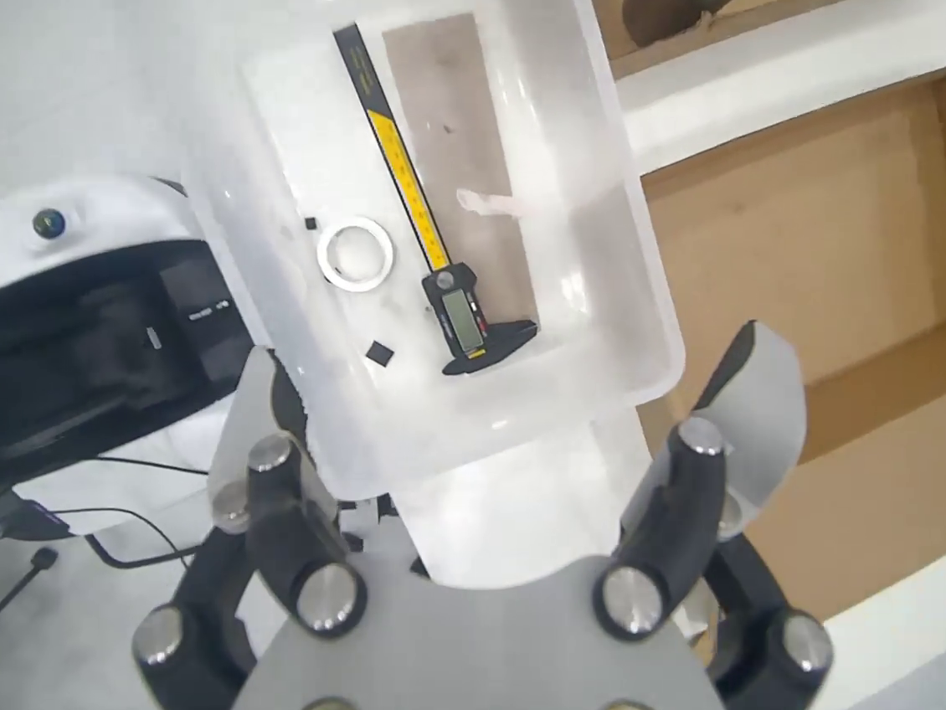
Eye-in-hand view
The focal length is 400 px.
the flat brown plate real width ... 6 cm
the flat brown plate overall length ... 20 cm
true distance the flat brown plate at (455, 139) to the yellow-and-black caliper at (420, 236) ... 7 cm
